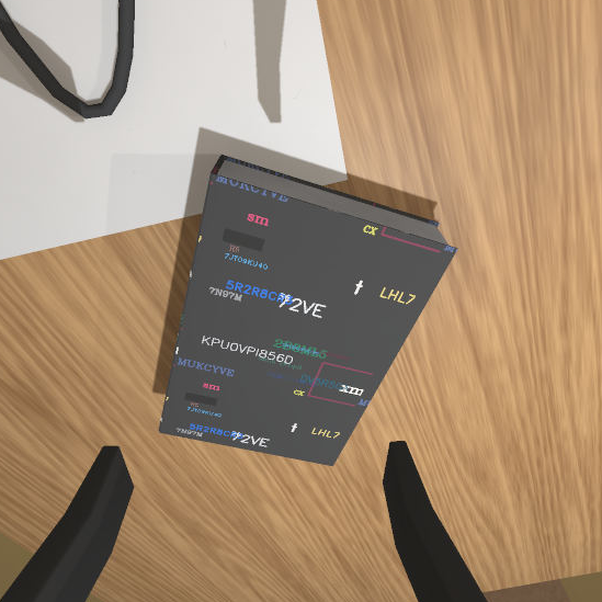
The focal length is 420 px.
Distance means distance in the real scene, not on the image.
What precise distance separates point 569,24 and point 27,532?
0.58 metres

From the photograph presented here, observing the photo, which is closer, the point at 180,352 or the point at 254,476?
the point at 180,352

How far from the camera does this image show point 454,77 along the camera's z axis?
0.20m

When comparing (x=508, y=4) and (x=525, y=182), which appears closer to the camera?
(x=508, y=4)

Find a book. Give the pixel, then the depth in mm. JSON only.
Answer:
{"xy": [294, 311], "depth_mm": 234}

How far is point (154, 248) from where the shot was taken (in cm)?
25.1

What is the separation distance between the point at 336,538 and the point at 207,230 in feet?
1.20

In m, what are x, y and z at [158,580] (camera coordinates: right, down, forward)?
(-0.161, 0.316, 0.478)

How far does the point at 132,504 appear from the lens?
0.40 m

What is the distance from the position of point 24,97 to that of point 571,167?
28.2 cm

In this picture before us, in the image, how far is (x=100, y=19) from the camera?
0.616 ft

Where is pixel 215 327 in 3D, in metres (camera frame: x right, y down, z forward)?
(-0.049, 0.015, 0.240)

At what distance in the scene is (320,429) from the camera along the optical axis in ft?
0.94

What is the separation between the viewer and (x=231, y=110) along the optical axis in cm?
20.9

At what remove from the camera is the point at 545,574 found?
0.48 metres

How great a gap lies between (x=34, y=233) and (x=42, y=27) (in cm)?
10.6

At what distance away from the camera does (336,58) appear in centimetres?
19.8

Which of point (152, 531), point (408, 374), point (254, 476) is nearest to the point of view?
point (408, 374)
